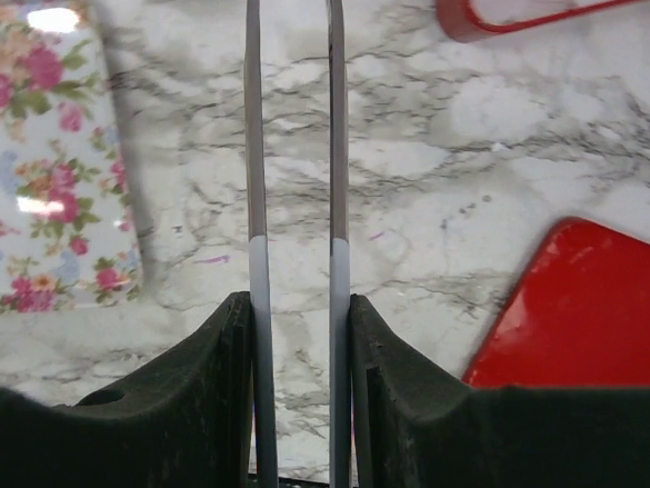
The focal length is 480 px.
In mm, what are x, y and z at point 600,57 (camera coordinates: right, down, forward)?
(186, -126, 323)

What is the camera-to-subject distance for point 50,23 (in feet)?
0.986

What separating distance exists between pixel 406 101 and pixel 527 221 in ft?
0.419

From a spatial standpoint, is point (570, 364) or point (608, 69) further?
point (570, 364)

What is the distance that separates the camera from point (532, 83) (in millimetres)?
327

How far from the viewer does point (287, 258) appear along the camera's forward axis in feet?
1.178

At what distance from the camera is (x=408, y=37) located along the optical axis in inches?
12.39

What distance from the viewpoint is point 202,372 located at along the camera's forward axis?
8.3 centimetres

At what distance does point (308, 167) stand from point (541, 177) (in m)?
0.168

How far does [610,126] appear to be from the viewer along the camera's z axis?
33.8 cm

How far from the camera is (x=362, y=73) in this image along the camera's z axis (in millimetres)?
319

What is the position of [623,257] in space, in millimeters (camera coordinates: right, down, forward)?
(228, 10, 367)

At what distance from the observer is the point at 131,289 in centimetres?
34.9

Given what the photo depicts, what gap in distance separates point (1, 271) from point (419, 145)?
317 millimetres

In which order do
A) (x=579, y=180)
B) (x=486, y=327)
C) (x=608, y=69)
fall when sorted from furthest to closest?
(x=486, y=327)
(x=579, y=180)
(x=608, y=69)

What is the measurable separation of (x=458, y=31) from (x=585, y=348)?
0.881 feet

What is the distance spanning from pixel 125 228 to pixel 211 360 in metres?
0.282

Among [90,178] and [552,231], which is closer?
[90,178]

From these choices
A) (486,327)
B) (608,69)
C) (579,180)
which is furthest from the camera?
(486,327)

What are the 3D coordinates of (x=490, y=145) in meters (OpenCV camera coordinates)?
(0.116, -0.069, 0.339)

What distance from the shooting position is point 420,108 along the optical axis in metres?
0.329

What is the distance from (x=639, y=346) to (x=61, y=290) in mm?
457

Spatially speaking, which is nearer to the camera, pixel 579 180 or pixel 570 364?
pixel 579 180
